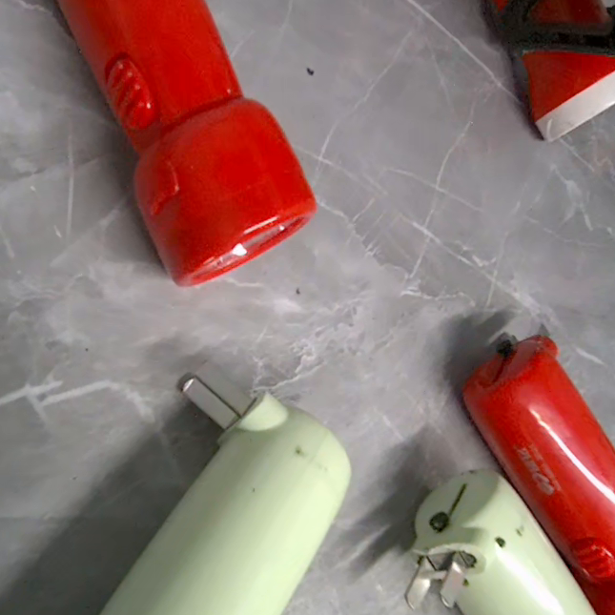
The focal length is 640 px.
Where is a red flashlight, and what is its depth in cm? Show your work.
Pixel: (217, 185)
Opposite edges: (83, 55), (204, 1)
Size in pixels = √((204 − 83)² + (55 − 1)²) = 133 px
Real size ≈ 3.4 cm
Depth = focal length × real size / size in pixels = 640 × 3.4 / 133 = 16.4 cm
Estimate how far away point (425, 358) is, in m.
0.242
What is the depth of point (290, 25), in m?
0.235
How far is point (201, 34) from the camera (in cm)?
16.8
